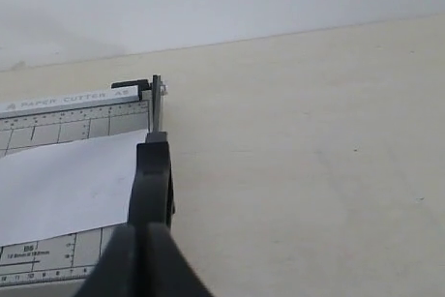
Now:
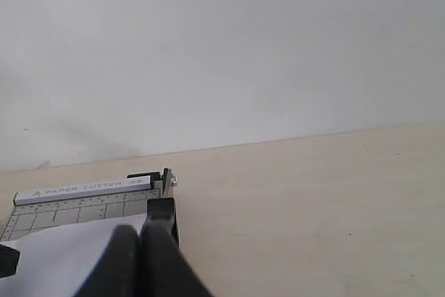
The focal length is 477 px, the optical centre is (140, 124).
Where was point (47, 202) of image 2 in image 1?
[24, 116]
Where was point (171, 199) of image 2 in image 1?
[164, 141]
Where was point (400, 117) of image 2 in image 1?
[418, 8]
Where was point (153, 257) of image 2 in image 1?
on the gripper
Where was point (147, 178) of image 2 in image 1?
[134, 88]
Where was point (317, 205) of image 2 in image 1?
[321, 116]
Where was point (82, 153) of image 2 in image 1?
[60, 52]
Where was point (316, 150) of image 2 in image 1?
[322, 48]
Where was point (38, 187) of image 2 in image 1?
[13, 92]
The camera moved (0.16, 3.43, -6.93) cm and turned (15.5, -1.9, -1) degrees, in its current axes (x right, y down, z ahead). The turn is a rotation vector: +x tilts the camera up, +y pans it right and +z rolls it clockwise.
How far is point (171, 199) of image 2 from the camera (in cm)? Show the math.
In image 1: (164, 141)
Lens distortion: small
Without the rotation = (164, 141) rotated by (-15.5, 1.9, 1) degrees = (180, 276)
Shift in y = 276 - 199 = 77 px
Pixels from centre = 276 - 124 = 152 px
Depth = (focal length × move down - pixels from centre × move ahead) / shift = (477 × 3.43 - 152 × (-6.93)) / 77 = (1636.11 - (-1053.36)) / 77 = 2689.47 / 77 = 34.9 cm
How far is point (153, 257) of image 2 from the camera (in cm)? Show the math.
In image 1: it moves with the camera, so can't triangulate
Depth ≈ 9.8 cm
